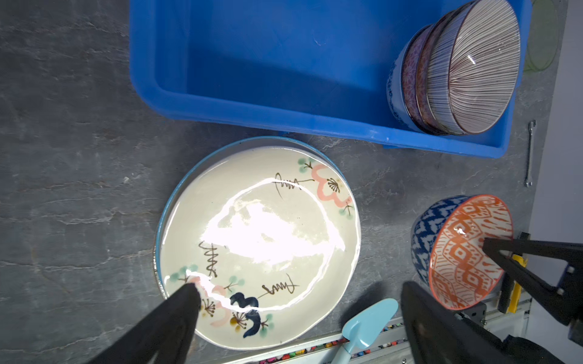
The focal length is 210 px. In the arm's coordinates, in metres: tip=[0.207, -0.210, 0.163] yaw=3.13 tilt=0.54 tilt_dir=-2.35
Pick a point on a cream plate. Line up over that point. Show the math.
Cream plate: at (260, 226)
Spot straight below the gripper: (245, 221)
Error right in the image: about 0.015 m
Error up in the image: about -0.006 m
Image right, in the arm's axes = (cos(yaw), sin(yaw)) = (cos(3.13), sin(3.13)) = (-1.000, 0.012)
Image up, in the arm's axes = (-sin(yaw), cos(yaw)) = (-0.012, -1.000)
Move = error right * image right + error up * image up = 0.015 * (-1.000, 0.012) + (-0.006) * (-0.012, -1.000) = (-0.015, 0.006) m
New position = tip + move = (0.207, -0.210) + (-0.015, 0.006) = (0.192, -0.204) m
Distance to move = sqrt((-0.015)^2 + 0.006^2) = 0.016 m
Lined up already (within 0.02 m)? 0.016 < 0.02, so yes
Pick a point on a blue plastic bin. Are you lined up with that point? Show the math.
Blue plastic bin: at (276, 65)
Spot straight below the gripper: (245, 221)
Error right in the image: about 0.039 m
Error up in the image: about 0.155 m
Image right, in the arm's axes = (cos(yaw), sin(yaw)) = (cos(3.13), sin(3.13)) = (-1.000, 0.012)
Image up, in the arm's axes = (-sin(yaw), cos(yaw)) = (-0.012, -1.000)
Move = error right * image right + error up * image up = 0.039 * (-1.000, 0.012) + 0.155 * (-0.012, -1.000) = (-0.041, -0.155) m
New position = tip + move = (0.207, -0.210) + (-0.041, -0.155) = (0.166, -0.365) m
Distance to move = sqrt((-0.041)^2 + (-0.155)^2) = 0.160 m
Lined up (within 0.02 m)? 0.160 >= 0.02, so no
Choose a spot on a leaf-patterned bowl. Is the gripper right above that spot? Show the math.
Leaf-patterned bowl: at (460, 273)
Spot straight below the gripper: (245, 221)
Error right in the image: about 0.241 m
Error up in the image: about -0.068 m
Image right, in the arm's axes = (cos(yaw), sin(yaw)) = (cos(3.13), sin(3.13)) = (-1.000, 0.012)
Image up, in the arm's axes = (-sin(yaw), cos(yaw)) = (-0.012, -1.000)
Move = error right * image right + error up * image up = 0.241 * (-1.000, 0.012) + (-0.068) * (-0.012, -1.000) = (-0.240, 0.071) m
New position = tip + move = (0.207, -0.210) + (-0.240, 0.071) = (-0.033, -0.139) m
Distance to move = sqrt((-0.240)^2 + 0.071^2) = 0.250 m
Lined up (within 0.02 m)? 0.250 >= 0.02, so no
